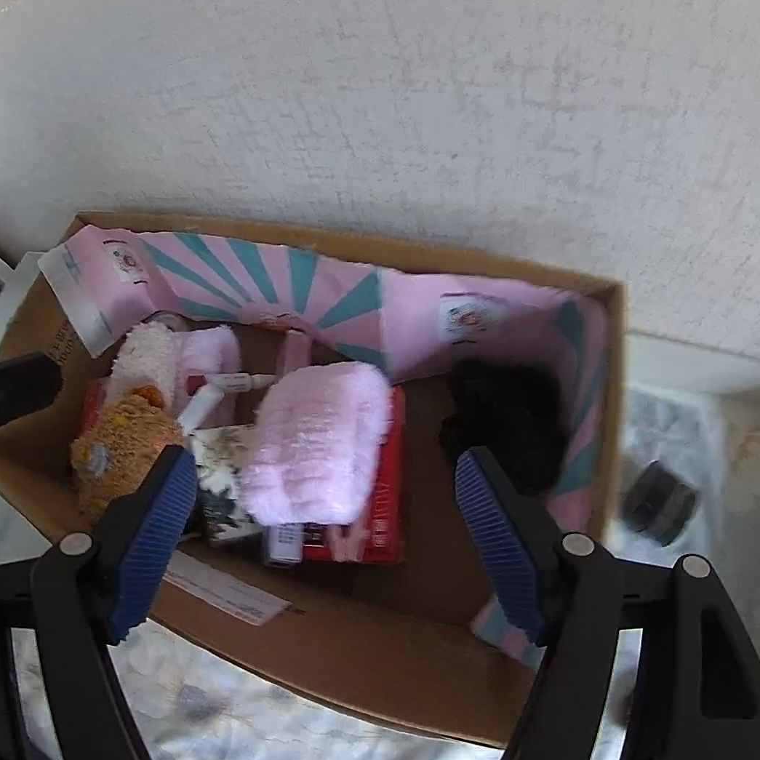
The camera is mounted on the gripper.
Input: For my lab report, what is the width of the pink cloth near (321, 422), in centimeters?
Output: about 5.1 cm
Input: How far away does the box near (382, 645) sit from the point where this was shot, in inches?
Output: about 5.5 in
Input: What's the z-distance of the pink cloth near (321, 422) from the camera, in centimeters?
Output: about 16.7 cm
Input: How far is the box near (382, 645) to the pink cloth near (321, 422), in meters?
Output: about 0.092 m
